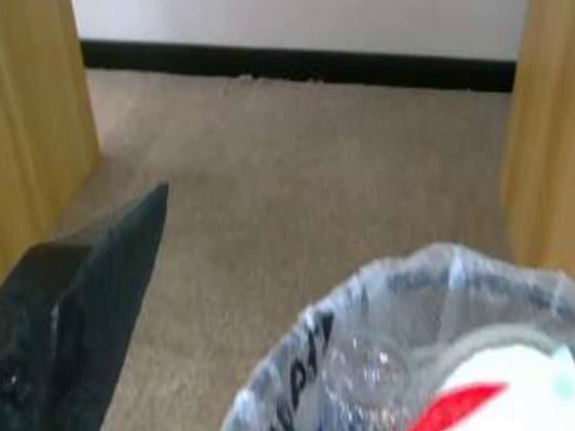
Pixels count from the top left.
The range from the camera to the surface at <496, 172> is nine hundred four millimetres.
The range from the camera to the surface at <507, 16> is one thousand nineteen millimetres.
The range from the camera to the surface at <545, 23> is six hundred sixty-seven millimetres.
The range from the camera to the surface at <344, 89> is one thousand one hundred forty millimetres.
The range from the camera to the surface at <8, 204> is seven hundred ninety-six millimetres.
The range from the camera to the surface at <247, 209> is eight hundred eighty-four millimetres.
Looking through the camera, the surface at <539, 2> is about six hundred ninety-five millimetres away.
